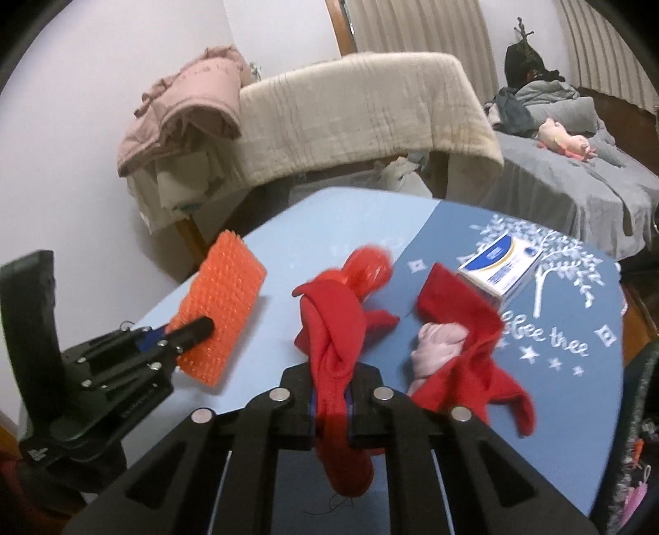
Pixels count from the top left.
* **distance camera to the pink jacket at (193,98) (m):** 0.36
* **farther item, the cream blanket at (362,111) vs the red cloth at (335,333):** cream blanket
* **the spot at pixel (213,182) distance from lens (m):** 0.59
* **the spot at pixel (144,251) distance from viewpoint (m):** 0.85
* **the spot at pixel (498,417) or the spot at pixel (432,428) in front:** spot at pixel (432,428)
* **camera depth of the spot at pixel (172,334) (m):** 0.15
